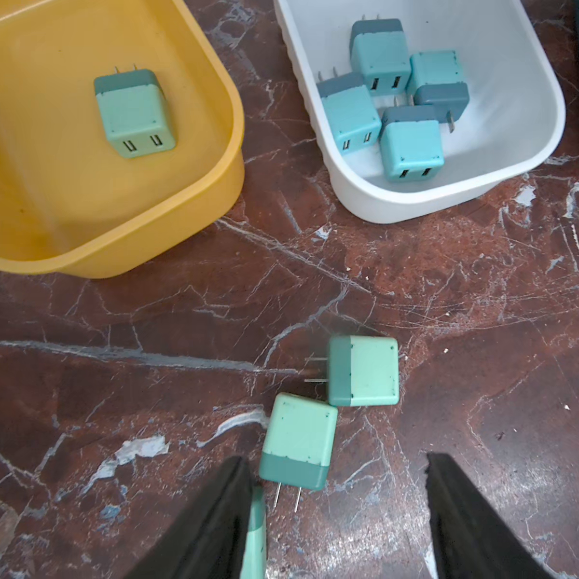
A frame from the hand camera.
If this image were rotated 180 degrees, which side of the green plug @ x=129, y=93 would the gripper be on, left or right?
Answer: left
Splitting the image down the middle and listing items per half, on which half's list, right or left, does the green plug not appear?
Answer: right
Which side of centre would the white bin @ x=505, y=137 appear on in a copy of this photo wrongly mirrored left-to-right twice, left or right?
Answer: right
